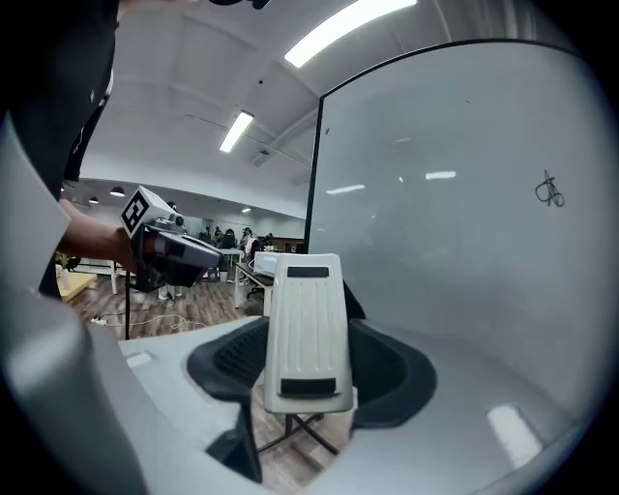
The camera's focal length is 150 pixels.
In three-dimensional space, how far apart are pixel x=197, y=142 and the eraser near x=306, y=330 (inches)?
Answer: around 196.7 inches
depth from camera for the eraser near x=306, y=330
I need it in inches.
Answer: around 3.4 inches
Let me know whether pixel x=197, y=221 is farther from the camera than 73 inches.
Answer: yes
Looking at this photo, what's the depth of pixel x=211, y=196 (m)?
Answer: around 3.568 metres
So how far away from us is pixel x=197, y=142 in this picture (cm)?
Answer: around 286.3 centimetres
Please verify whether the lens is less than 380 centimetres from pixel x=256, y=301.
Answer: yes
